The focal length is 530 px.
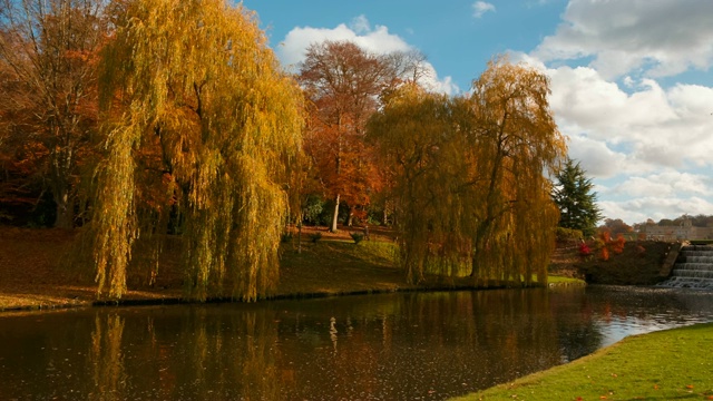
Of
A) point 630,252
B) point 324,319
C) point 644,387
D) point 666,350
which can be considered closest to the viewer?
point 644,387

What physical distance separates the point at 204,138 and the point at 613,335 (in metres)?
16.2

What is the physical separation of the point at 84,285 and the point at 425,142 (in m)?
18.0

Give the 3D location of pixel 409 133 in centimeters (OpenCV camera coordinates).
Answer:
(289, -367, 2877)

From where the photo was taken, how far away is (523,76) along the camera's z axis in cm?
3077

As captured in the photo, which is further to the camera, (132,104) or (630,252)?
(630,252)

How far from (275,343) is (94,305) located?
9821 mm

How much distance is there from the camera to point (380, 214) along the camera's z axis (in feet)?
159

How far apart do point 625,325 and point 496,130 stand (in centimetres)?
1517

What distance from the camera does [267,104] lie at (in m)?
21.4

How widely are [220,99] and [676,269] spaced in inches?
1359

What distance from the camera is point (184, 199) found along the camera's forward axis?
70.2 feet

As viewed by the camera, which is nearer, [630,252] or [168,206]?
[168,206]

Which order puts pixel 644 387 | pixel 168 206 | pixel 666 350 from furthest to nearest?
pixel 168 206
pixel 666 350
pixel 644 387

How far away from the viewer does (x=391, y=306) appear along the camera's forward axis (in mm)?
22484

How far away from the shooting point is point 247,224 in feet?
67.3

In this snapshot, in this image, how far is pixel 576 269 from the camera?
132ft

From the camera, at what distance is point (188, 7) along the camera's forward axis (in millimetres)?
20969

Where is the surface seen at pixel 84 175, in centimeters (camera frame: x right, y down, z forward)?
(-1040, -96, 2014)

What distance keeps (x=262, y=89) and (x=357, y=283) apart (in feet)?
40.2

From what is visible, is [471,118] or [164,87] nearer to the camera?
[164,87]

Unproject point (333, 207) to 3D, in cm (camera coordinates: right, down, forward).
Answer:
(-170, 54, 3934)

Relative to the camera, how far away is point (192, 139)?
20875 mm
